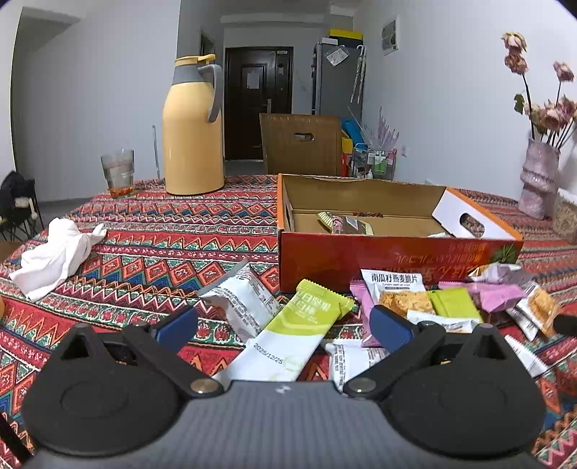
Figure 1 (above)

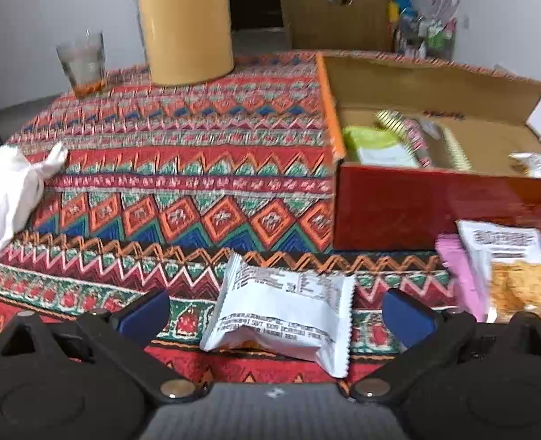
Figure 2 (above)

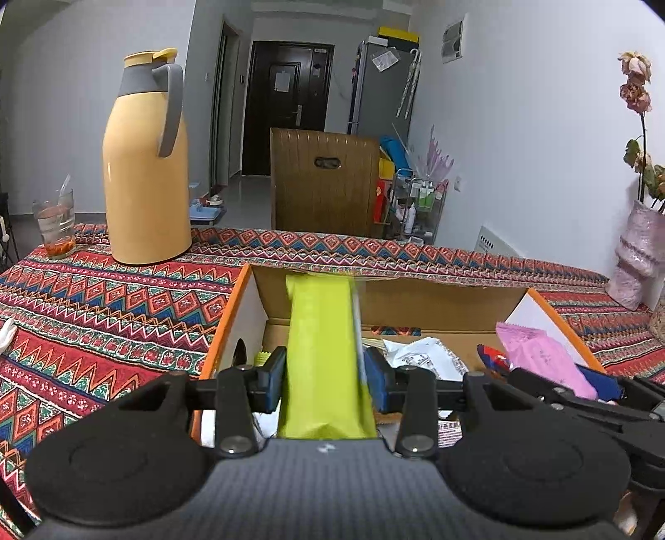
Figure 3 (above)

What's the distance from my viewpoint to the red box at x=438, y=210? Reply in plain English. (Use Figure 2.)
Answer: Looks like 18.2 centimetres.
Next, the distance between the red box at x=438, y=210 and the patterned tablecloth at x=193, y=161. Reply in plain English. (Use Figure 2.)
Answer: Best guess: 21.8 centimetres.
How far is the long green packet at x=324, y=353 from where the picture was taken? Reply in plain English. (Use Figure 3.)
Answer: 13.8 centimetres from the camera.
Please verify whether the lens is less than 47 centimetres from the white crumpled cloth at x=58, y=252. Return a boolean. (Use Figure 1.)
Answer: true
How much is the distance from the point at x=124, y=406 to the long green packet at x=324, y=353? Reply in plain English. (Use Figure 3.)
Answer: Looks like 8.9 centimetres.
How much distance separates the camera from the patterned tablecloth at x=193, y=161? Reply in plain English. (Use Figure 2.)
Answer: Somewhere near 30.5 centimetres.
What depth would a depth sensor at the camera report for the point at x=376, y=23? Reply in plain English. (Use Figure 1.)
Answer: Depth: 194.4 centimetres.
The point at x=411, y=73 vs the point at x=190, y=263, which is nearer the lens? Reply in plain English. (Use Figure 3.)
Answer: Looks like the point at x=190, y=263.
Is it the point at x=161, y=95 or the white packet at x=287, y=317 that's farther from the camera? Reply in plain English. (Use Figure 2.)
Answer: Probably the point at x=161, y=95.
